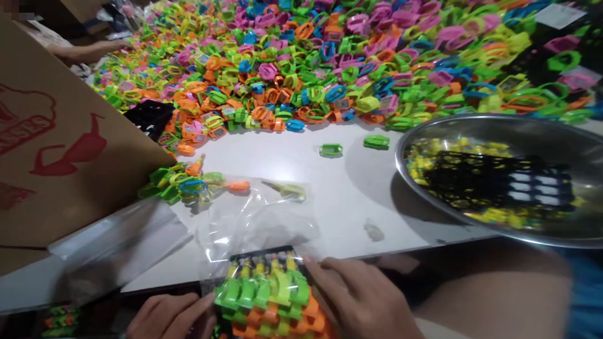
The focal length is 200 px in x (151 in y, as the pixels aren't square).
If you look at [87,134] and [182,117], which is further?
[182,117]

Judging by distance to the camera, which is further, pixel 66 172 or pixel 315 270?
pixel 66 172

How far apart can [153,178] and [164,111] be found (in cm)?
26.1

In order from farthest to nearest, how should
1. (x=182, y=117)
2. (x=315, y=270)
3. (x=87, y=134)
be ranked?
(x=182, y=117)
(x=87, y=134)
(x=315, y=270)

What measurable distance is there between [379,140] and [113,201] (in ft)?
2.40

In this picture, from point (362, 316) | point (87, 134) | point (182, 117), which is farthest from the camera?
point (182, 117)

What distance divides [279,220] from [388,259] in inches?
20.13

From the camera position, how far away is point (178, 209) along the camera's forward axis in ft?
1.46

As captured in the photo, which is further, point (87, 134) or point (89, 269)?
point (89, 269)

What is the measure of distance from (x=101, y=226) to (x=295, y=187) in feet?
1.67

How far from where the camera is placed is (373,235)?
0.43 metres

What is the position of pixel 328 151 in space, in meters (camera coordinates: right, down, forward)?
(0.068, -0.065, 0.580)

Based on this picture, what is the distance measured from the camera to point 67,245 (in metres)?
0.36

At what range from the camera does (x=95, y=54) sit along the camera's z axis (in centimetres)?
97.2

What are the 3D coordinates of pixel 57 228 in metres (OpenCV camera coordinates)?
(-0.579, 0.185, 0.348)

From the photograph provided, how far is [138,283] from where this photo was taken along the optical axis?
1.071ft

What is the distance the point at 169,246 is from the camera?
384mm

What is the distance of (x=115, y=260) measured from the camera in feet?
1.15

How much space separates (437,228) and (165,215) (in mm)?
595

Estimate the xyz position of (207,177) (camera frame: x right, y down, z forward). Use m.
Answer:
(-0.248, 0.028, 0.490)

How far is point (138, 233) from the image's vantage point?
0.39 metres

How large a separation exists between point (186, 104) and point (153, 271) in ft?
2.03

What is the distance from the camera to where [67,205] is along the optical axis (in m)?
0.34
